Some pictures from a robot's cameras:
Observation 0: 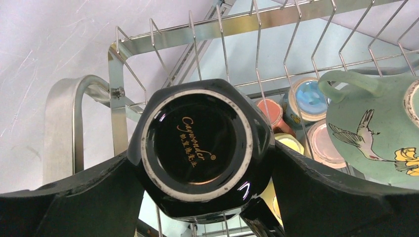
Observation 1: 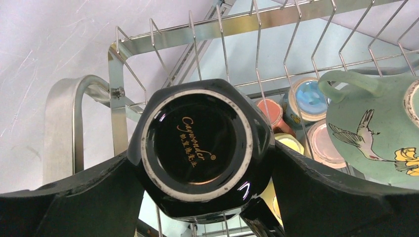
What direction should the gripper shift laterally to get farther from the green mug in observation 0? left
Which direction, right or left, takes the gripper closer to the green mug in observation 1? right
